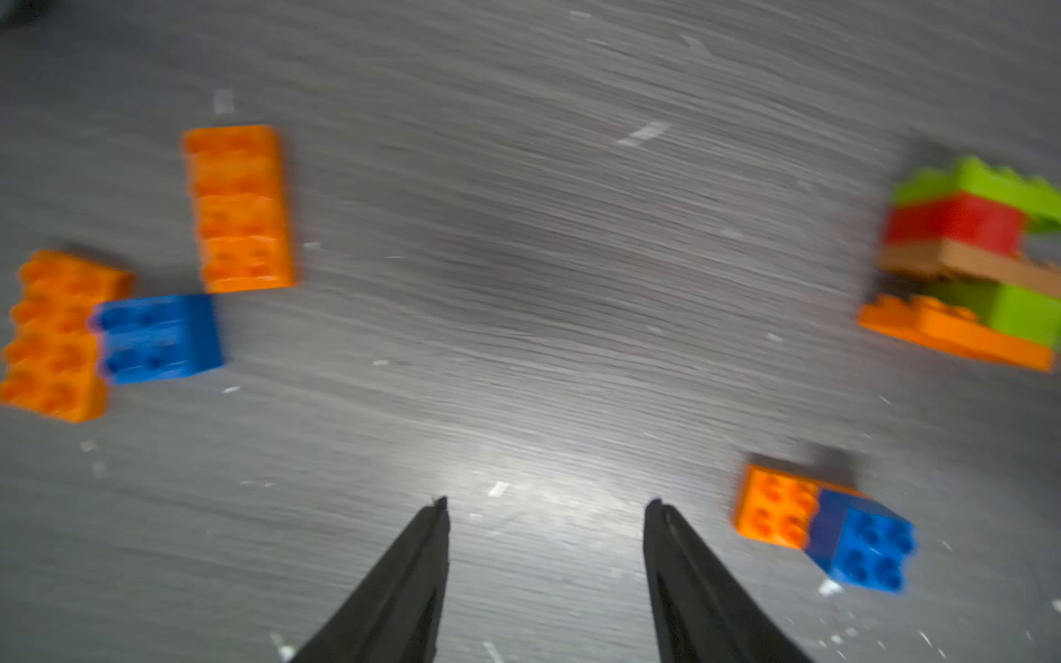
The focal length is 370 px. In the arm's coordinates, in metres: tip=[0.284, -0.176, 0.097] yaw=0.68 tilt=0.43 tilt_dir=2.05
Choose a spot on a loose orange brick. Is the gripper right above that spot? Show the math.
Loose orange brick: at (238, 206)
Where the gripper would land: (524, 422)
Error right in the picture ≈ -0.120 m
Error up in the picture ≈ 0.092 m
Picture right, in the arm's axes = (cos(yaw), sin(yaw)) = (cos(0.68), sin(0.68)) = (0.778, 0.629)
Picture up, in the arm's axes = (-sin(yaw), cos(yaw)) = (-0.629, 0.778)
Move = error right × picture right + error up × picture up = -0.120 × (0.778, 0.629) + 0.092 × (-0.629, 0.778) = (-0.151, -0.004) m
Goal = tip + move = (0.284, -0.176) + (-0.151, -0.004) = (0.133, -0.180) m
Distance to move = √((-0.151)² + (-0.004)²) = 0.151 m
Lined up (within 0.02 m)? 0.151 ≥ 0.02, so no
